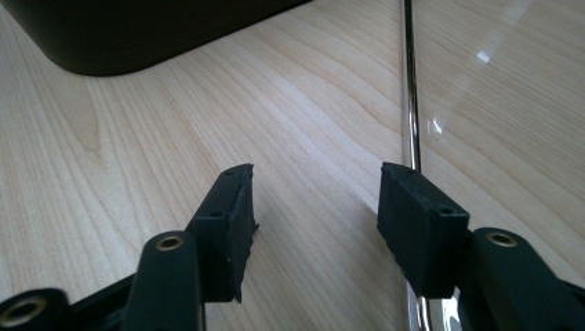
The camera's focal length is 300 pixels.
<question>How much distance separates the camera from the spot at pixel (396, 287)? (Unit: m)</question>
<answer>Looks like 0.097 m.</answer>
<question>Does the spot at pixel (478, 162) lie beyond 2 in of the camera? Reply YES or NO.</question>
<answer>YES.</answer>
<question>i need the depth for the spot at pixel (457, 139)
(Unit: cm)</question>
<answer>Maybe 12.7 cm.</answer>
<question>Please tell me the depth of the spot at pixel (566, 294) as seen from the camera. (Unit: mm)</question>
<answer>48 mm, roughly.</answer>
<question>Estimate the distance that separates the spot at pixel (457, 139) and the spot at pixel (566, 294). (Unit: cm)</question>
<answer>I'd say 8.9 cm.</answer>
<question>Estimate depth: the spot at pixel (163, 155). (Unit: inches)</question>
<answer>Roughly 4.9 in from the viewpoint.</answer>
